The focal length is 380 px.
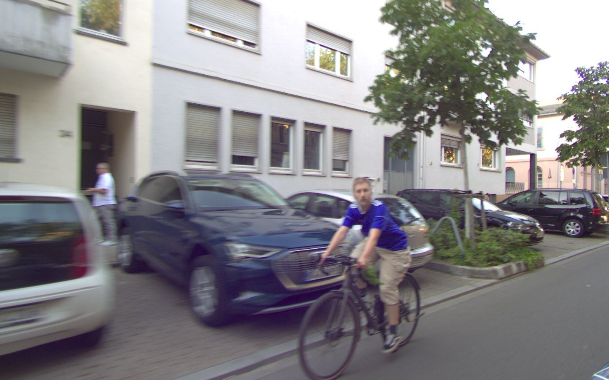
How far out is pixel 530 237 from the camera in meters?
8.12

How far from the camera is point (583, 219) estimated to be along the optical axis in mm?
12698

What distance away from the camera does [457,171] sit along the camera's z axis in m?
18.8

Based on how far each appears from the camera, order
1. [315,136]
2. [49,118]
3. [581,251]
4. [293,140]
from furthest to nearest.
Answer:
[315,136]
[293,140]
[581,251]
[49,118]

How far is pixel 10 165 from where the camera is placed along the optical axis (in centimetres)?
749

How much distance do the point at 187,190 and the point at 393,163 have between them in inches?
536

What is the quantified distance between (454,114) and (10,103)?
9.13m

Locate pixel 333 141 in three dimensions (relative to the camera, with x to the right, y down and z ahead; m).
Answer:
(1.03, -1.68, 13.54)

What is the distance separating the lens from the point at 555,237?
1197 centimetres

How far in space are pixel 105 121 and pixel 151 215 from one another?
7.34 metres

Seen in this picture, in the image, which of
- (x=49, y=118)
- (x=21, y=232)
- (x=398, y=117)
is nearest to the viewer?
(x=21, y=232)

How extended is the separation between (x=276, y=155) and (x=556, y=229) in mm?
11144

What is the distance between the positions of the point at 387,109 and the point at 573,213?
9766mm

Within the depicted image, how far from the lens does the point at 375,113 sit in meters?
7.21

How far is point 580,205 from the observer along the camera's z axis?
505 inches

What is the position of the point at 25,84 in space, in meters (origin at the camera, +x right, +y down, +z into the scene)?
(-5.71, -2.08, 7.66)

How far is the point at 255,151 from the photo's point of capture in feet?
37.4

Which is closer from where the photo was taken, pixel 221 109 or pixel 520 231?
pixel 520 231

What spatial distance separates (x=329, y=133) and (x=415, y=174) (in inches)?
220

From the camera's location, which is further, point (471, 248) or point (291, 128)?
point (291, 128)

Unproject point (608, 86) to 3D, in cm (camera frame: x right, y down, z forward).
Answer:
(1237, -406, 1528)

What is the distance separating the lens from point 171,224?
478 cm

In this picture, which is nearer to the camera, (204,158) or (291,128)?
(204,158)
